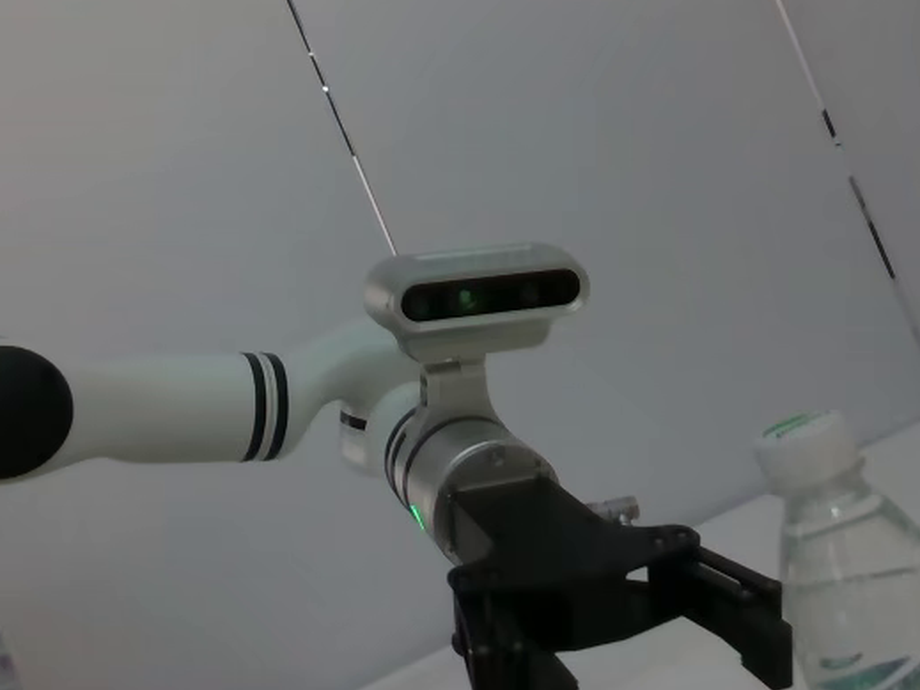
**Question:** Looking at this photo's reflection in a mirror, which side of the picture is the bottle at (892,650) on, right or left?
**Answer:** left

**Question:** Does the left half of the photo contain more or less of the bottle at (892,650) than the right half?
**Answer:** less

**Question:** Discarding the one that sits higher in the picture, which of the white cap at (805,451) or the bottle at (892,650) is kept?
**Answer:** the bottle

